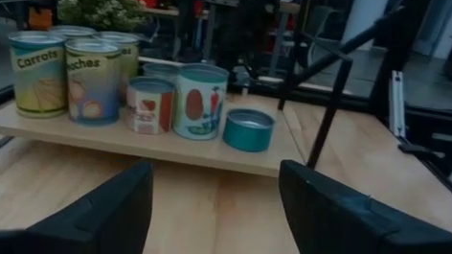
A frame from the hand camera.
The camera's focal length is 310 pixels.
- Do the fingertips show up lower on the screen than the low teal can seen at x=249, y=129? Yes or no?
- yes
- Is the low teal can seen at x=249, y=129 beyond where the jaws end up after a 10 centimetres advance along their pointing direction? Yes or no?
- yes
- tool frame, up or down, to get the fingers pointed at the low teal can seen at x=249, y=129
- down
